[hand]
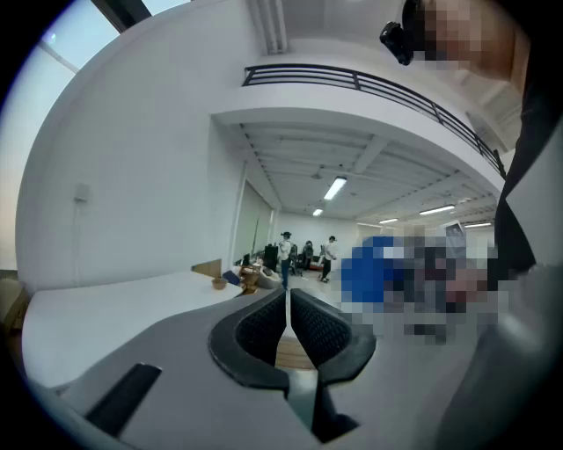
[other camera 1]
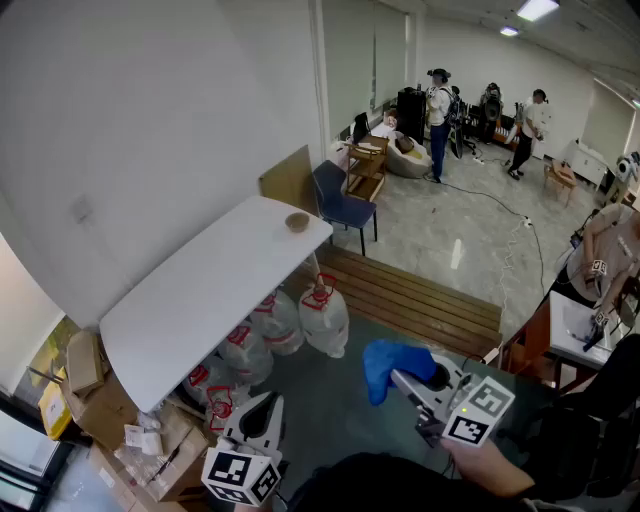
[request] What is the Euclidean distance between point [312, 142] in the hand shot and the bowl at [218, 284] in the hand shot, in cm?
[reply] My estimate is 212 cm.
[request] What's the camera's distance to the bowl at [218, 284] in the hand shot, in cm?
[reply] It's about 81 cm away.
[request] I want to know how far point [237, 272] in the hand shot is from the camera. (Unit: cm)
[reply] I'd estimate 264 cm.
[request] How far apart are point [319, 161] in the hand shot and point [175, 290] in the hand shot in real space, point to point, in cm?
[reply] It comes to 265 cm.
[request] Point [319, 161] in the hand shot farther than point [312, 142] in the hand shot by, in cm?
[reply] Just about 48 cm.
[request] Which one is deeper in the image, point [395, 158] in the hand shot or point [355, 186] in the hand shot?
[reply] Point [355, 186] in the hand shot lies farther out.
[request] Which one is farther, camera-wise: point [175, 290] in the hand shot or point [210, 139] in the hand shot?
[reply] Point [210, 139] in the hand shot is the more distant one.
